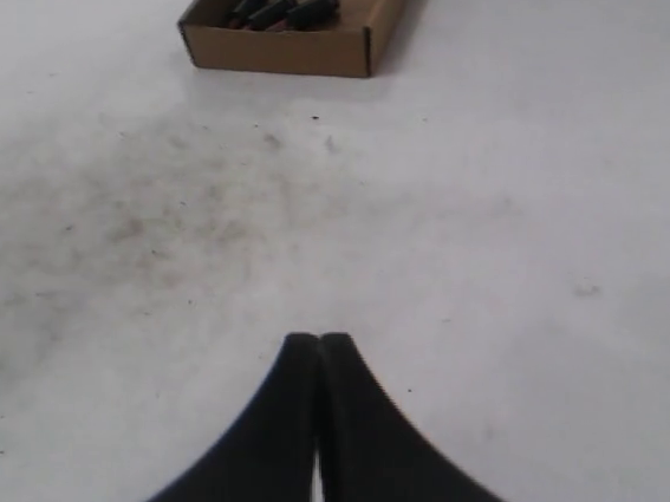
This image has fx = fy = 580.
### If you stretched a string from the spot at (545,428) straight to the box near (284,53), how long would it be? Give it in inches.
11.8

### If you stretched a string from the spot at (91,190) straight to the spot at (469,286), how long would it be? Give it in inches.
9.6

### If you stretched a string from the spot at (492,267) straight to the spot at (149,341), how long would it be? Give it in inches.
6.9

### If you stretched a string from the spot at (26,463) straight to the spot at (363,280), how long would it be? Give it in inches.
6.9

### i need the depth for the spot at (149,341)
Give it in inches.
11.5

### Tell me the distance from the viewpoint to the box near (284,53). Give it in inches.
16.3

